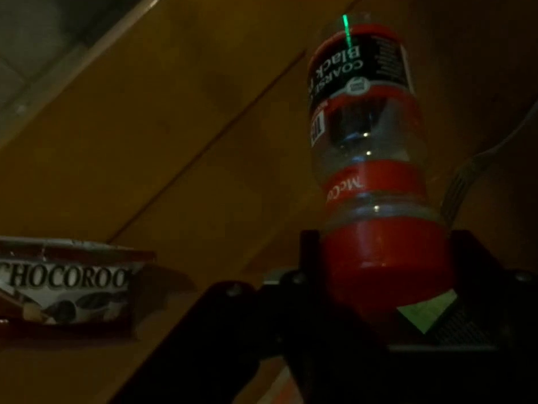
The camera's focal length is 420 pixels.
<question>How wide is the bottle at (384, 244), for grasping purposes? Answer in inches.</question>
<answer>That'd be about 1.9 in.</answer>
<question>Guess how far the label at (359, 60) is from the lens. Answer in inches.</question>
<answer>Roughly 7.5 in from the viewpoint.</answer>
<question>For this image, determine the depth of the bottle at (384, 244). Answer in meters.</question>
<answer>Roughly 0.146 m.</answer>
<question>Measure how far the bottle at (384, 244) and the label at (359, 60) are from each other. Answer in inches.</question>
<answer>The distance is about 3.6 in.</answer>
